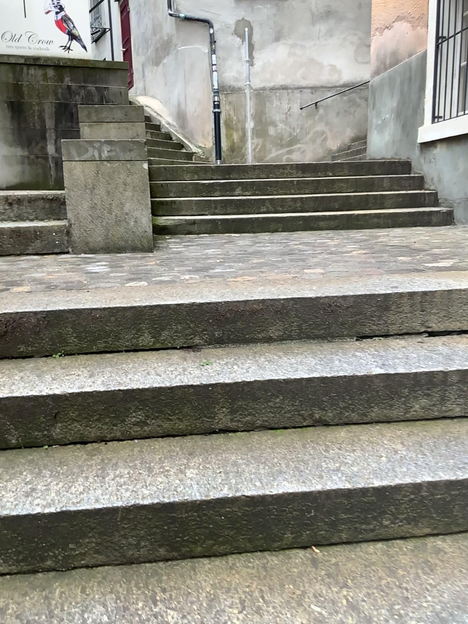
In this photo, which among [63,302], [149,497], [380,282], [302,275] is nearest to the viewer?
[149,497]

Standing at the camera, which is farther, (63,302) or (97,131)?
(97,131)

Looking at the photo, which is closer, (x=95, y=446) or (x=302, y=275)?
(x=95, y=446)

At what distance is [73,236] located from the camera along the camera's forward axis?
3123 millimetres

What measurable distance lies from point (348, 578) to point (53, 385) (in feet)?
3.09

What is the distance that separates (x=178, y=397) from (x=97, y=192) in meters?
1.96

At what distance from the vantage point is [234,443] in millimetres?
1497

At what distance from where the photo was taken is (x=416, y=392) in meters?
1.59

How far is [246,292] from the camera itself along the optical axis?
6.04 feet

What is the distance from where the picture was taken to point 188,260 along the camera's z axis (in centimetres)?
268

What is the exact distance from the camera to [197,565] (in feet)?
4.15

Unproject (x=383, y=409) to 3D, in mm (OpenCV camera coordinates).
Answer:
(455, 317, 1586)

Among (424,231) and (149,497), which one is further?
(424,231)

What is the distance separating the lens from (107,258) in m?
2.81

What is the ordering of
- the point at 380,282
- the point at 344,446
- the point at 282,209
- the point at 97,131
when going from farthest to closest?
the point at 282,209, the point at 97,131, the point at 380,282, the point at 344,446

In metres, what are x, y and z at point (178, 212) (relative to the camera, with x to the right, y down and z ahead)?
(-0.51, -0.86, 4.80)

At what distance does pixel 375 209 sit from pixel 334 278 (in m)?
2.73

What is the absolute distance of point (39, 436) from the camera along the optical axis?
4.95 ft

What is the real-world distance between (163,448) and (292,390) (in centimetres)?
41

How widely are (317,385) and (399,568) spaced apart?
52 cm

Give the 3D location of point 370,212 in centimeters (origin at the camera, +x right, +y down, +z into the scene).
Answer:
(120, -81, 455)

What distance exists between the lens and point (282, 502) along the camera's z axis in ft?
4.19

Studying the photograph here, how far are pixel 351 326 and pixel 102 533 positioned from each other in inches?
41.5
